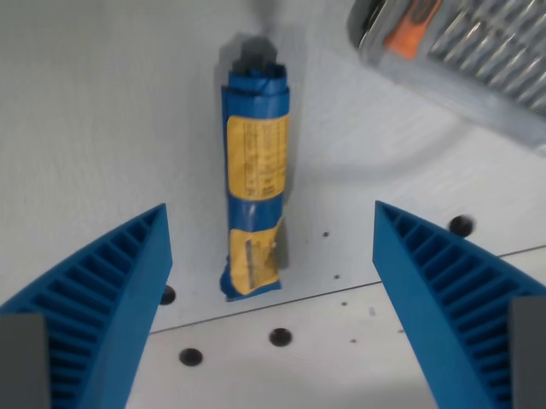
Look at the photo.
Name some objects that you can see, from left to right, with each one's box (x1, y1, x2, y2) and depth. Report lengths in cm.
- blue rolled bag: [220, 63, 290, 301]; 27.1 cm
- gray plastic case: [359, 0, 546, 154]; 28.5 cm

